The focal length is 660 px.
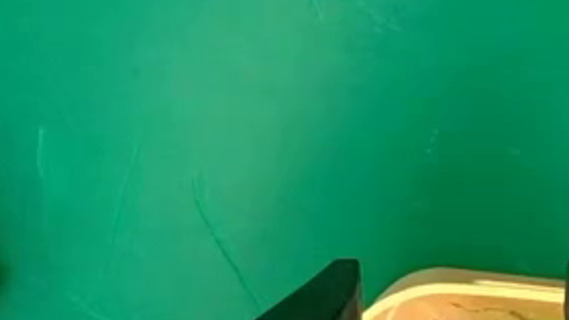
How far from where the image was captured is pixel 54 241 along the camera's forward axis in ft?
0.75

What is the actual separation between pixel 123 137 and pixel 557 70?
0.14 metres

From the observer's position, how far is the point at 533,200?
0.667ft

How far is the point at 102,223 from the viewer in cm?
22.7

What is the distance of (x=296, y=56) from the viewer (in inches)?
8.38

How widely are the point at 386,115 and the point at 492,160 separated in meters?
0.04

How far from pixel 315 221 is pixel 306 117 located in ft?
0.11

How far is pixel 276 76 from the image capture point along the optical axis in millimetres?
214

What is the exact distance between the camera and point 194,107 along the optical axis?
219mm

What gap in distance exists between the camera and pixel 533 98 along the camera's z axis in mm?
201

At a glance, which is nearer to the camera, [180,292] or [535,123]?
[535,123]

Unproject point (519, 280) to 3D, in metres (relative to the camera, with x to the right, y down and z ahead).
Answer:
(0.072, 0.037, 0.195)

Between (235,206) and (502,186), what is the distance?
8.7cm

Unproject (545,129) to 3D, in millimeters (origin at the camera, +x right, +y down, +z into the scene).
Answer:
(83, -10, 201)

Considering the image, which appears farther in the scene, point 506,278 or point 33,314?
point 33,314

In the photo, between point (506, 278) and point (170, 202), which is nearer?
point (506, 278)

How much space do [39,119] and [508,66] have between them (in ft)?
0.50

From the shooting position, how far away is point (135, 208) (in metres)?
0.23

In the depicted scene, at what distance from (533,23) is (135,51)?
127mm

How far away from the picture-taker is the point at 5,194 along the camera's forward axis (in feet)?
0.76

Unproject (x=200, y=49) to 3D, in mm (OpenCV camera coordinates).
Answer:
(-26, -35, 218)
